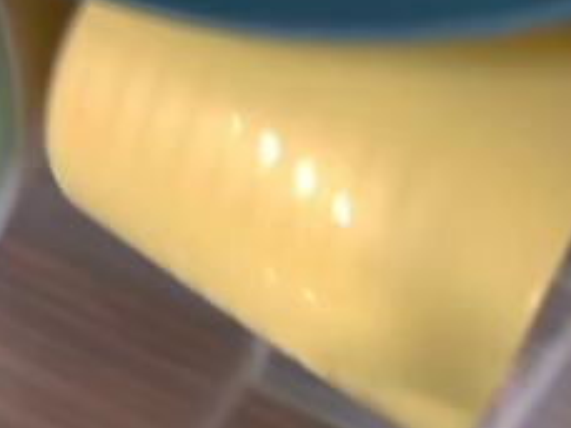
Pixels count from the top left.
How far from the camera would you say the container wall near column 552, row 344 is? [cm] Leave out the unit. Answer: 20.4
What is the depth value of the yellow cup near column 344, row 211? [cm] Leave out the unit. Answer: 11.6
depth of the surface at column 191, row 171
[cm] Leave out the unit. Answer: 12.6
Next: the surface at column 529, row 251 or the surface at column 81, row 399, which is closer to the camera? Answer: surface at column 529, row 251
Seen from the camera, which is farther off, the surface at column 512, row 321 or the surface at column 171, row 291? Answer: surface at column 171, row 291
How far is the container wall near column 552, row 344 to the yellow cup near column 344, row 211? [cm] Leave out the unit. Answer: 11.0
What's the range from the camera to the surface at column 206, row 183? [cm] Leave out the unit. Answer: 12.5
